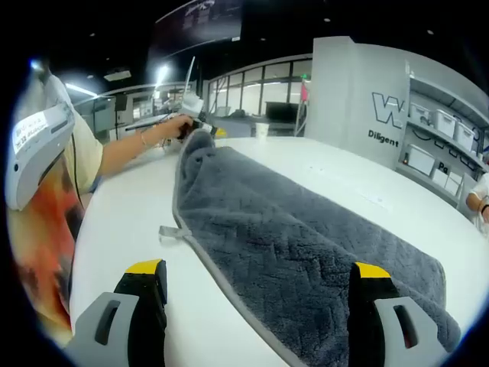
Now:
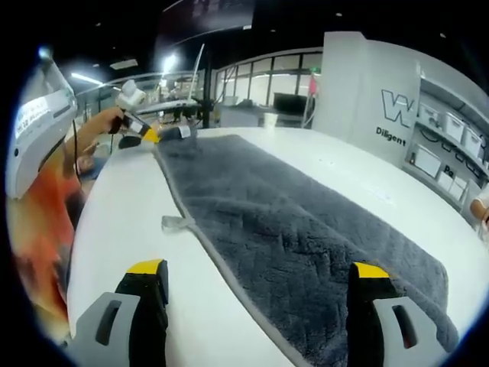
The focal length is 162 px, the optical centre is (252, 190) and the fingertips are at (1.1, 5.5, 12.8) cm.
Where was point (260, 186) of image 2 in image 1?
[252, 196]
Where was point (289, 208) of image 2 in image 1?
[279, 217]
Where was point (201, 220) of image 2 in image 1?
[198, 231]
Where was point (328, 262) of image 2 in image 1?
[319, 267]
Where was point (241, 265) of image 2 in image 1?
[236, 274]
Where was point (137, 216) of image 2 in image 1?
[136, 227]
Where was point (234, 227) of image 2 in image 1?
[229, 238]
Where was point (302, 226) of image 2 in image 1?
[293, 234]
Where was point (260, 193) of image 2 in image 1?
[252, 203]
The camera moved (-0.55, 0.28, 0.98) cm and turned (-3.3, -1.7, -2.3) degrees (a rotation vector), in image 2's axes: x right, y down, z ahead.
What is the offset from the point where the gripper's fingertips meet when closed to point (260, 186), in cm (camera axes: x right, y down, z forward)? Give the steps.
Match in image 1: (252, 196)
Lens distortion: small
Without the rotation = (252, 196) rotated by (3.3, 1.7, 2.3) degrees = (257, 187)
Shift in x = 257 - 260 = -3 px, too small to triangulate
Depth by eye ≈ 27.4 cm
Right of the camera = (x - centre x) * depth / focal length = (260 - 252) * 27.4 / 162 = 1.4 cm
Down from the camera = (y - centre y) * depth / focal length = (186 - 190) * 27.4 / 162 = -0.7 cm
From the fingertips = (right, down, depth) - fingertips = (1.4, -0.7, 27.4) - (1.1, 5.5, 12.8) = (0.3, -6.2, 14.6) cm
Between the fingers? no
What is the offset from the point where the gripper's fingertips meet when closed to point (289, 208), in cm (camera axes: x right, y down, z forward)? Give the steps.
Match in image 1: (279, 217)
Lens distortion: small
Without the rotation = (279, 217) rotated by (3.3, 1.7, 2.3) degrees = (283, 209)
Shift in x = 283 - 289 = -6 px, too small to triangulate
Depth by eye ≈ 22.6 cm
Right of the camera = (x - centre x) * depth / focal length = (289 - 252) * 22.6 / 162 = 5.2 cm
Down from the camera = (y - centre y) * depth / focal length = (208 - 190) * 22.6 / 162 = 2.5 cm
From the fingertips = (right, down, depth) - fingertips = (5.2, 2.5, 22.6) - (1.1, 5.5, 12.8) = (4.1, -3.0, 9.8) cm
Between the fingers? no
